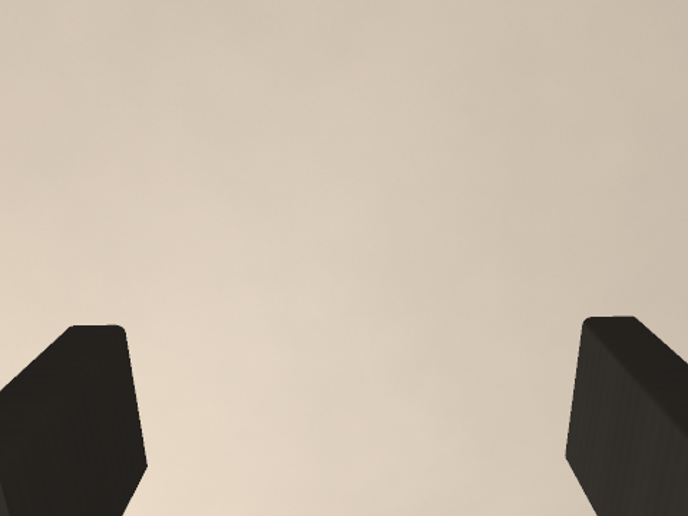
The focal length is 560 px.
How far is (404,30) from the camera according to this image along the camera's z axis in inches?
6.69

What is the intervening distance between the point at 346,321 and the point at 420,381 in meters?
0.038

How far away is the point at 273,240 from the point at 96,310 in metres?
0.066

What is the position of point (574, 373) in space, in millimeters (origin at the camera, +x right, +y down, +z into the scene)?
(88, 44, 208)

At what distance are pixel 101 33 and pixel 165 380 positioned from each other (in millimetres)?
117

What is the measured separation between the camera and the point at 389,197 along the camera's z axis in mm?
186

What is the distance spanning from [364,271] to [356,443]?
0.071m

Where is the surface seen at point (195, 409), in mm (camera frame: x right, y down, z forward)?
(-55, 56, 210)

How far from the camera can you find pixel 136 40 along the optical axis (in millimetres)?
170

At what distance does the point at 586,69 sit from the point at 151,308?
0.543 feet

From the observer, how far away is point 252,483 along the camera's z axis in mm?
221

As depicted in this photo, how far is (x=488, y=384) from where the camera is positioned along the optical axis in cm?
20.9

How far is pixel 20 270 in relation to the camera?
0.192 m

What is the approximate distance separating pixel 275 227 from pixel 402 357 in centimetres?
6.7

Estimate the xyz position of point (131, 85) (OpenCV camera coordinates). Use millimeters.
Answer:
(-65, -53, 174)

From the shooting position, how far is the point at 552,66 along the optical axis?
6.83 inches

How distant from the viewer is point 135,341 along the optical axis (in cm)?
20.1

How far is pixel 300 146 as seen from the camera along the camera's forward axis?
18.0 centimetres
